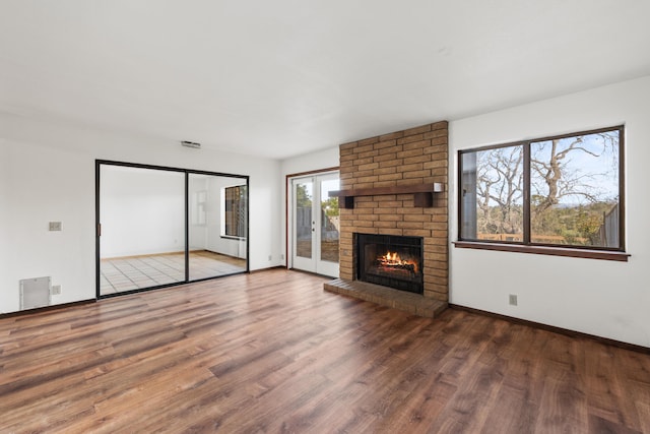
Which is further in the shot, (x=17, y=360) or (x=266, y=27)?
(x=17, y=360)

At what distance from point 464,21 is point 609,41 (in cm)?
115

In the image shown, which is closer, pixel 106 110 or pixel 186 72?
pixel 186 72

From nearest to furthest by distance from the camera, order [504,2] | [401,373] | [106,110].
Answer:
[504,2], [401,373], [106,110]

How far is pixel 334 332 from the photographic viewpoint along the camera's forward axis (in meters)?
2.97

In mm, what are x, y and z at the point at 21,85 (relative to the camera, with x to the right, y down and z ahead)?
(-2830, -1223, 2633)

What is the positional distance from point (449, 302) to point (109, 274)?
5583 millimetres

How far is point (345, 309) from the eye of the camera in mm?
3682

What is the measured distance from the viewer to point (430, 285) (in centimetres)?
387

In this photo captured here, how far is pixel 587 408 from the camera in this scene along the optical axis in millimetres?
1827

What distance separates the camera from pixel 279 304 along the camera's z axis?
387 cm

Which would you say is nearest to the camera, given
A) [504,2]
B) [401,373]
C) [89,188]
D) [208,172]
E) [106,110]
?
[504,2]

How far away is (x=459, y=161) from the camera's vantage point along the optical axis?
3.74 m

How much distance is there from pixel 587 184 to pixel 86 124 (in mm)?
6016

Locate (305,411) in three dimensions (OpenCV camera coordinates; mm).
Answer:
(-127, 1240, 1803)

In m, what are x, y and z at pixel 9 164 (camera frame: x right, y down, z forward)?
(-3.80, -0.64, 3.40)

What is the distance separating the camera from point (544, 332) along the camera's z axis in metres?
2.97

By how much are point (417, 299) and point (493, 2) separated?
3.18 meters

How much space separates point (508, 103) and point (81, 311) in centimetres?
574

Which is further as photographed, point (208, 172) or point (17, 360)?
point (208, 172)

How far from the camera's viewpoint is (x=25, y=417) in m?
1.74

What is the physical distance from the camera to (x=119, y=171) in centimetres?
535

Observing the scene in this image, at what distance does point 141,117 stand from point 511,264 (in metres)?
4.79
